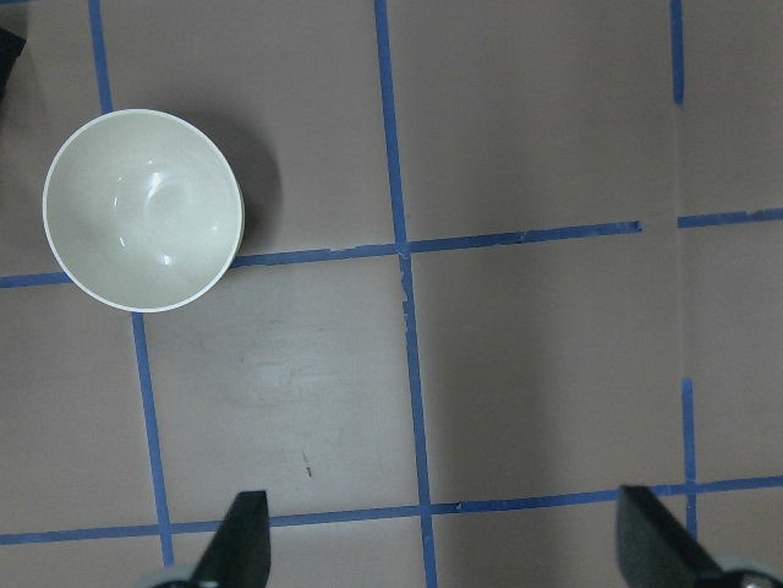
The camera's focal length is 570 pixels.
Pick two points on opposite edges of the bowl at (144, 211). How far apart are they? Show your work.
Actual span: about 15.3 cm
Edge pixels: (73, 280), (211, 141)
Span in pixels = sqrt((211 - 73)^2 + (280 - 141)^2) = 196 px
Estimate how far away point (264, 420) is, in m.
0.51
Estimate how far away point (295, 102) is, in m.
0.48
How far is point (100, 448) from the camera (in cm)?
51.7
